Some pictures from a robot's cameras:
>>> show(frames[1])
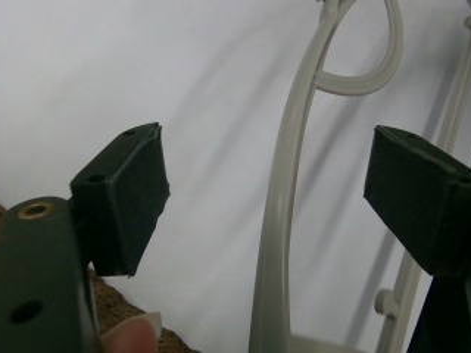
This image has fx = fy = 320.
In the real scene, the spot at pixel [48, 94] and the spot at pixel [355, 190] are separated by 0.29 meters, point to point.
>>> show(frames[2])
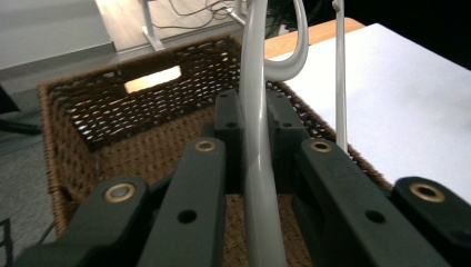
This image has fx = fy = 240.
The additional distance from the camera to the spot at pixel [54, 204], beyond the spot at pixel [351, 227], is 0.15 meters.
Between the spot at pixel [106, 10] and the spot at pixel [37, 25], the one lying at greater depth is the spot at pixel [106, 10].
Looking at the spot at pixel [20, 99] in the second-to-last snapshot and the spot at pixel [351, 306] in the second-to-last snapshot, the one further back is the spot at pixel [20, 99] in the second-to-last snapshot.
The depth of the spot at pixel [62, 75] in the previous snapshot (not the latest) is 0.30 meters.
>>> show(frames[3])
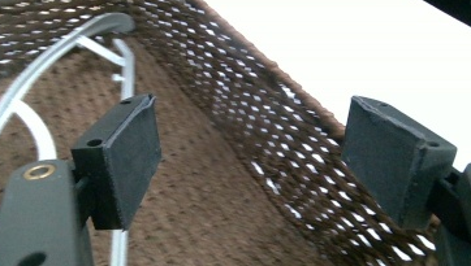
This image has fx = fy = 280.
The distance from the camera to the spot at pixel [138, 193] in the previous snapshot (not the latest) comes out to 0.06 meters.
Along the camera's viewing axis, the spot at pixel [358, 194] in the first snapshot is 0.28 meters out.
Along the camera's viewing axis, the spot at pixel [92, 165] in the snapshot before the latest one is 0.33 meters out.
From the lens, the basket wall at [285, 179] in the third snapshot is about 0.23 meters away.
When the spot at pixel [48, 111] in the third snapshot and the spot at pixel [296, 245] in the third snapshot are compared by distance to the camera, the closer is the spot at pixel [296, 245] in the third snapshot.
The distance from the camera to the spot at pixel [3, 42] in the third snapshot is 0.28 meters.
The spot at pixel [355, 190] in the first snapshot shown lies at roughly 0.28 meters from the camera.
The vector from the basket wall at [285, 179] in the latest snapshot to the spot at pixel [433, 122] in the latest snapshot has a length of 0.26 meters.
